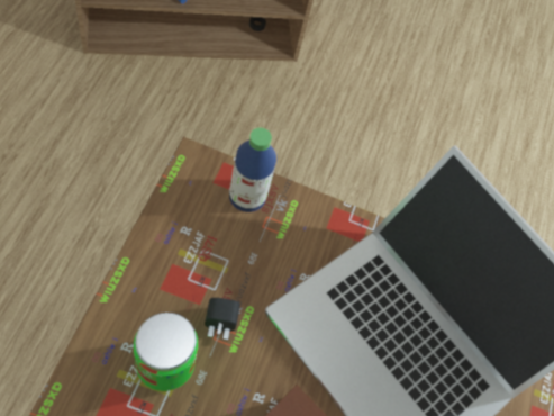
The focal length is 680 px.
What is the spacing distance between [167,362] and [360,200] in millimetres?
1242

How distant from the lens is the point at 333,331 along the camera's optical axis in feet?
3.288

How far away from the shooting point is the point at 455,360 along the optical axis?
100.7 cm

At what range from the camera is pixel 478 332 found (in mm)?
1006

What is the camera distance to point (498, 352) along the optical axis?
0.992 metres

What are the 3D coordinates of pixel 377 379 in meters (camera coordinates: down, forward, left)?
(0.250, 0.977, -0.146)

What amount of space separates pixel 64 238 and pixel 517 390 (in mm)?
1254

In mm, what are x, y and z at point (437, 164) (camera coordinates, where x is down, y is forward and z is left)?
(-64, 990, -239)

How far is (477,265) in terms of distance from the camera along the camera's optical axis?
3.227 feet

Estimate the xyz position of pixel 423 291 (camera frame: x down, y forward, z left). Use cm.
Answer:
(13.2, 105.2, -23.1)

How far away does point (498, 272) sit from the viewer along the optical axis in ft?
3.165

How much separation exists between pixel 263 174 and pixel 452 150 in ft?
0.910

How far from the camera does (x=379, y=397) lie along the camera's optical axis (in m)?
0.966

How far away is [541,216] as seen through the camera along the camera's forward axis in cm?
208.2

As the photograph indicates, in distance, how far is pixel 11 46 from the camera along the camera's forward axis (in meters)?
2.078
